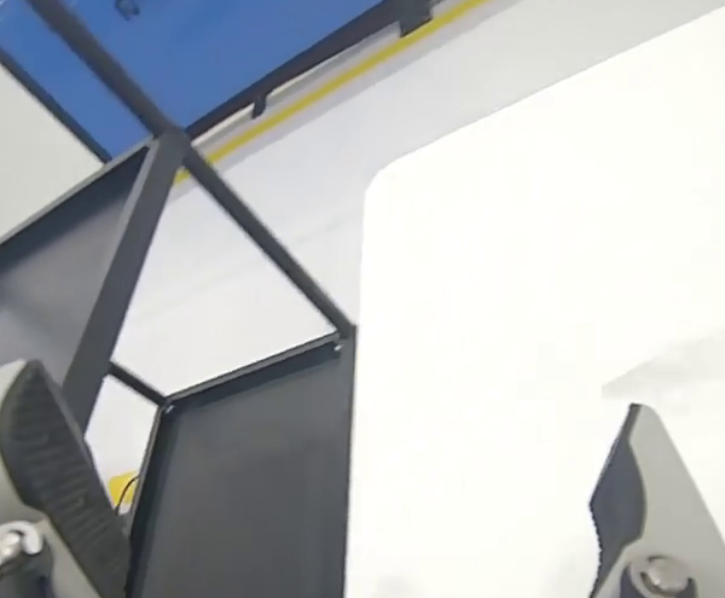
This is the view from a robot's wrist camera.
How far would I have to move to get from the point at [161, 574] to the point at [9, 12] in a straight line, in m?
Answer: 2.436
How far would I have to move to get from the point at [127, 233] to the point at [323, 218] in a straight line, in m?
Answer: 1.383
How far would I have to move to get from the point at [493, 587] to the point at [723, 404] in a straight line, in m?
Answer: 0.135
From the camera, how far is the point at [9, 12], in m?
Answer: 2.294
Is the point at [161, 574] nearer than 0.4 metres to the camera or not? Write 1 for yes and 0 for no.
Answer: 0
